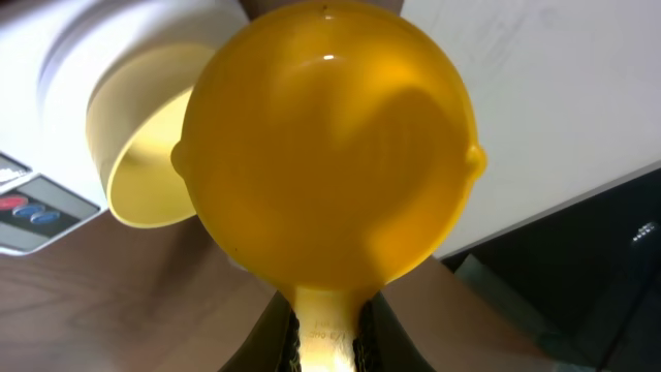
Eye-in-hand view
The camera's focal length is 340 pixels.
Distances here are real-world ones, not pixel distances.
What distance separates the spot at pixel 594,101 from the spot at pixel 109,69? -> 449 mm
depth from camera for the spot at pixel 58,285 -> 323 mm
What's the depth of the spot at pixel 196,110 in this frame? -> 81 mm
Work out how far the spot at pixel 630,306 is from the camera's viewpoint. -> 2138 mm
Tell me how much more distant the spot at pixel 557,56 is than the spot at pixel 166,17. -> 191 mm
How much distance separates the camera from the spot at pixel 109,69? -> 166 mm
